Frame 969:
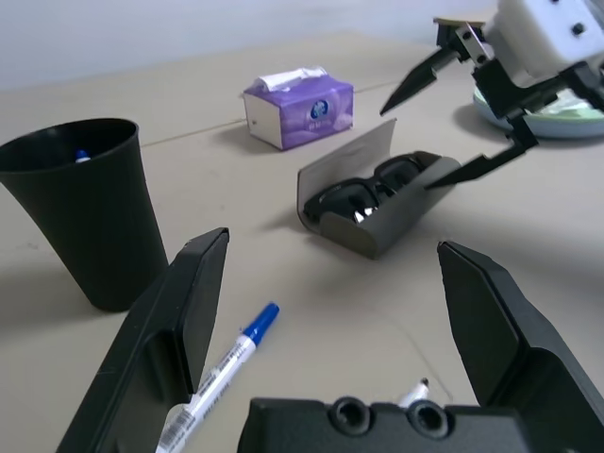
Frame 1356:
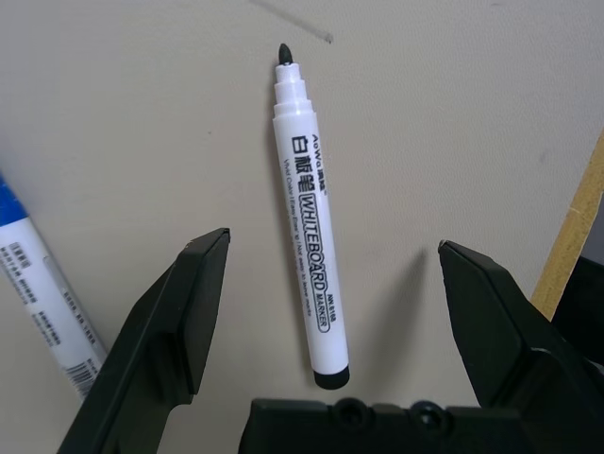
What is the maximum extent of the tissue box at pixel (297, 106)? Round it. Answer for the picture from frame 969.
15 cm
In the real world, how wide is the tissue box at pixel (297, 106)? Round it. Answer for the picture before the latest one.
10 cm
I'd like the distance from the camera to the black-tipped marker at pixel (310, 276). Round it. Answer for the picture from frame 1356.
13 cm
